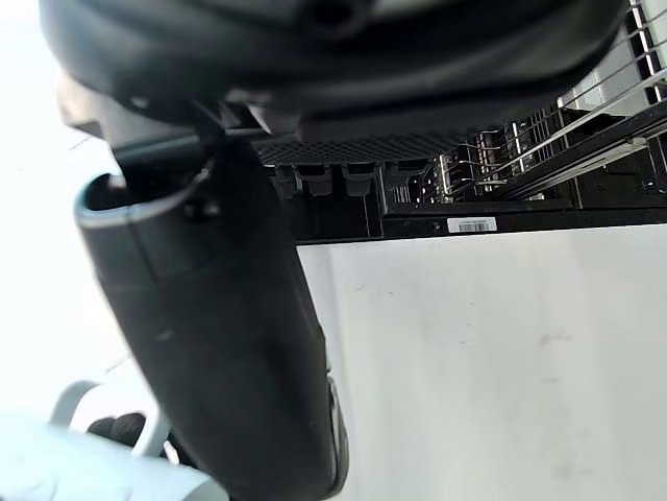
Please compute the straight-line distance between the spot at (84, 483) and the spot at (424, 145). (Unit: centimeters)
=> About 14.9 cm.
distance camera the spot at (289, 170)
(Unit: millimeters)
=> About 111 mm.
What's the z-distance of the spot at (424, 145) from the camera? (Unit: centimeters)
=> About 7.2 cm.
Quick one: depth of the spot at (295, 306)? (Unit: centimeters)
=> About 6.3 cm.
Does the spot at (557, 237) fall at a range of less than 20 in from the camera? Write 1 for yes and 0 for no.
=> 1
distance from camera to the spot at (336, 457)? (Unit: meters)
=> About 0.081 m.
